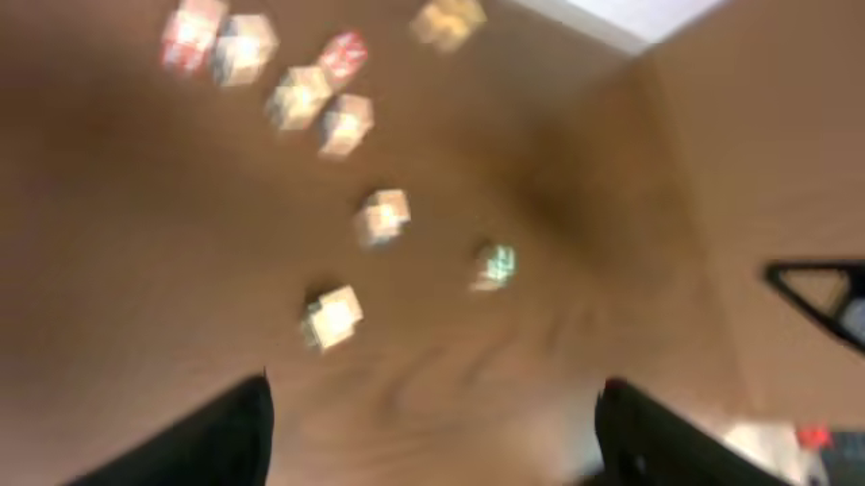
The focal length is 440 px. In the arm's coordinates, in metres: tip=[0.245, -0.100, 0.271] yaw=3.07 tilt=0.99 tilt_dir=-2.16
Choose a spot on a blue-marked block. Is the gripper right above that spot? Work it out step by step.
Blue-marked block: pixel (383, 218)
Where the gripper would land: (191, 403)
Gap right in the picture ~ 0.132 m
Gap up in the picture ~ 0.171 m
Picture right, in the arm's axes = (cos(yaw), sin(yaw)) = (cos(3.07), sin(3.07)) = (-0.997, 0.072)
Picture up, in the arm's axes = (-sin(yaw), cos(yaw)) = (-0.072, -0.997)
Move = gap right * picture right + gap up * picture up = 0.132 * (-0.997, 0.072) + 0.171 * (-0.072, -0.997) = (-0.144, -0.161) m
New position = tip + move = (0.245, -0.100) + (-0.144, -0.161) = (0.101, -0.261) m
Length of the move = sqrt((-0.144)**2 + (-0.161)**2) = 0.216 m
Lined up (within 0.02 m)? 0.216 >= 0.02, so no
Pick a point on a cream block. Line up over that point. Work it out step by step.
Cream block: pixel (331, 317)
Where the gripper would land: (191, 403)
Gap right in the picture ~ 0.085 m
Gap up in the picture ~ 0.066 m
Picture right, in the arm's axes = (cos(yaw), sin(yaw)) = (cos(3.07), sin(3.07)) = (-0.997, 0.072)
Picture up, in the arm's axes = (-sin(yaw), cos(yaw)) = (-0.072, -0.997)
Move = gap right * picture right + gap up * picture up = 0.085 * (-0.997, 0.072) + 0.066 * (-0.072, -0.997) = (-0.089, -0.060) m
New position = tip + move = (0.245, -0.100) + (-0.089, -0.060) = (0.156, -0.160) m
Length of the move = sqrt((-0.089)**2 + (-0.060)**2) = 0.107 m
Already lined up (within 0.02 m)? 0.107 >= 0.02, so no
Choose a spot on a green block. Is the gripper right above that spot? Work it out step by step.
Green block: pixel (493, 265)
Where the gripper would land: (191, 403)
Gap right in the picture ~ 0.291 m
Gap up in the picture ~ 0.158 m
Picture right, in the arm's axes = (cos(yaw), sin(yaw)) = (cos(3.07), sin(3.07)) = (-0.997, 0.072)
Picture up, in the arm's axes = (-sin(yaw), cos(yaw)) = (-0.072, -0.997)
Move = gap right * picture right + gap up * picture up = 0.291 * (-0.997, 0.072) + 0.158 * (-0.072, -0.997) = (-0.302, -0.137) m
New position = tip + move = (0.245, -0.100) + (-0.302, -0.137) = (-0.057, -0.237) m
Length of the move = sqrt((-0.302)**2 + (-0.137)**2) = 0.332 m
Lined up (within 0.02 m)? 0.332 >= 0.02, so no
